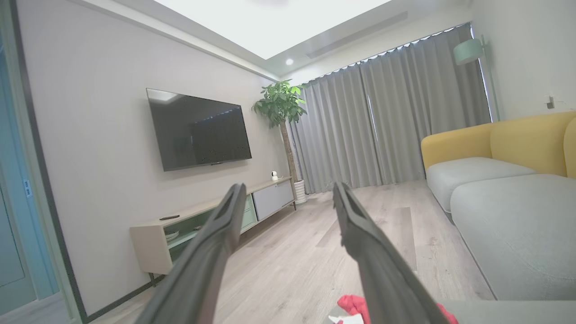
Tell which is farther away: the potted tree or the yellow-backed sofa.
the potted tree
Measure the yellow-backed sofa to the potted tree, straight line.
roughly 2.63 m
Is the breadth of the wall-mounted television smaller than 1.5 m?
yep
